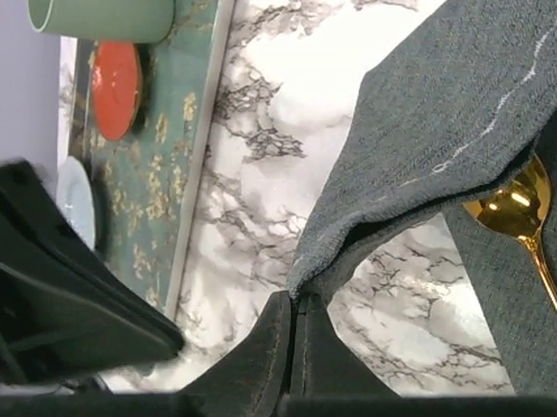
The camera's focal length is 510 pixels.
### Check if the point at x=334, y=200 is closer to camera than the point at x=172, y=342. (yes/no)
Yes.

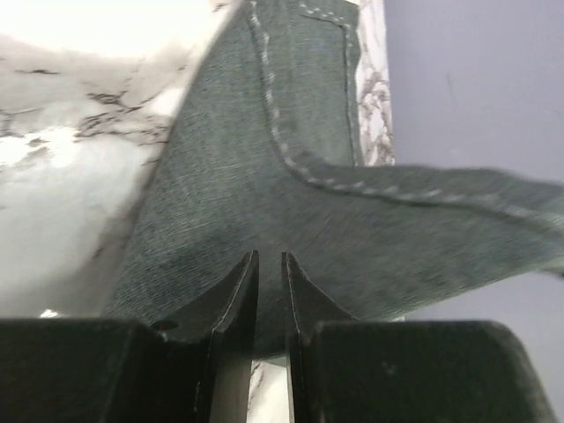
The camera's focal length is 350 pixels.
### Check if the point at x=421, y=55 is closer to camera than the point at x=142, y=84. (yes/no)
No.

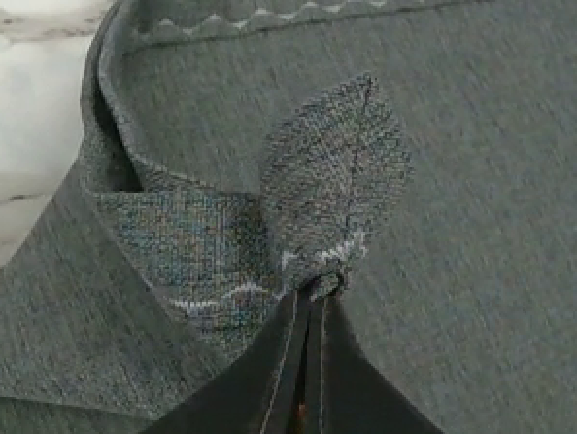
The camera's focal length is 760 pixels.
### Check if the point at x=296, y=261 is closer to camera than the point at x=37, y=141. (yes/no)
Yes.

